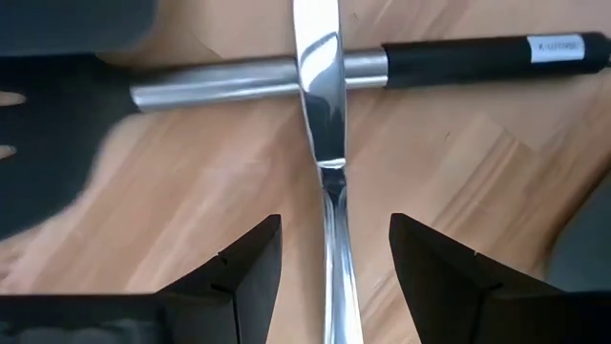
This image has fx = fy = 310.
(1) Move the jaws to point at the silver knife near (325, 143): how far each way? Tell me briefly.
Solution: Roughly 0.5 cm left and 2.1 cm up.
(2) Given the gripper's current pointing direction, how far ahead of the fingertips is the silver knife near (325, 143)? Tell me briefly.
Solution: Around 3.1 cm forward.
